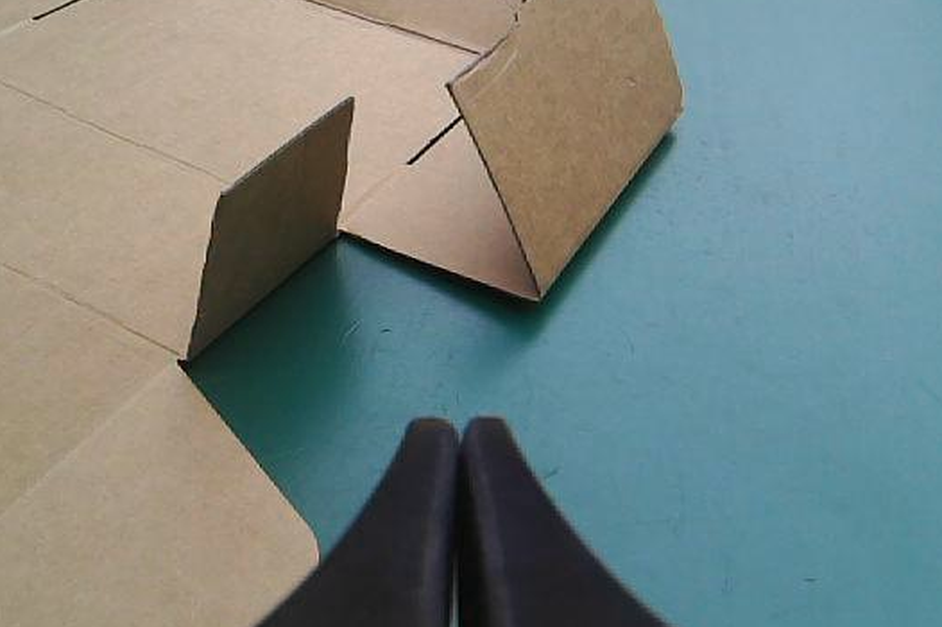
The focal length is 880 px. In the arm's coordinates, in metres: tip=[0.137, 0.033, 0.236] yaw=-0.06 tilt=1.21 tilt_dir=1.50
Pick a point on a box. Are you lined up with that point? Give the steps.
Box: pixel (94, 165)
Spot straight below the gripper: below the image
Gap right in the image ≈ -0.170 m
Gap up in the image ≈ 0.279 m
Image right, in the arm's axes = (cos(yaw), sin(yaw)) = (cos(-0.06), sin(-0.06)) = (0.998, -0.060)
Image up, in the arm's axes = (-sin(yaw), cos(yaw)) = (0.060, 0.998)
Move = gap right * image right + gap up * image up = -0.170 * (0.998, -0.060) + 0.279 * (0.060, 0.998) = (-0.153, 0.289) m
Target = tip + move = (0.137, 0.033) + (-0.153, 0.289) = (-0.016, 0.322) m
Length of the move = sqrt((-0.153)^2 + 0.289^2) = 0.327 m
Lined up (within 0.02 m)? 0.327 >= 0.02, so no
